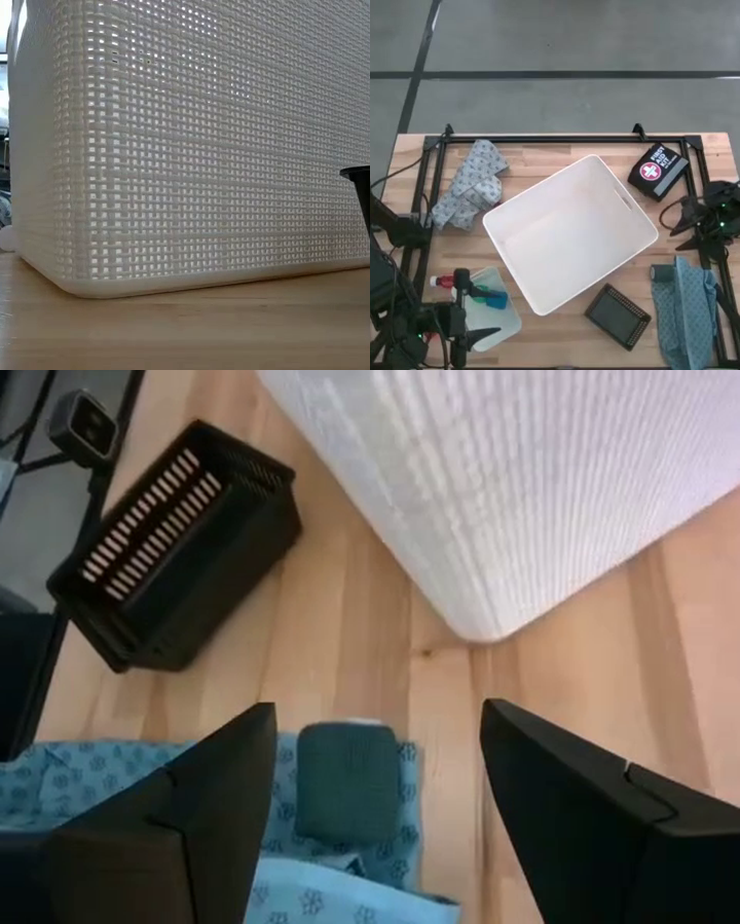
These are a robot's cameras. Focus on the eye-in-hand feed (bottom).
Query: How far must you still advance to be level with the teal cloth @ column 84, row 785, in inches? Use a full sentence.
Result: The forward offset of the teal cloth @ column 84, row 785 from the gripper's fingertips along the gripper's pointing direction is 6 in.
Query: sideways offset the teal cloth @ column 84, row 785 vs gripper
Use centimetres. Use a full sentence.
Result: I need to move sideways to line up with the teal cloth @ column 84, row 785, and the move is 17 cm to the left.
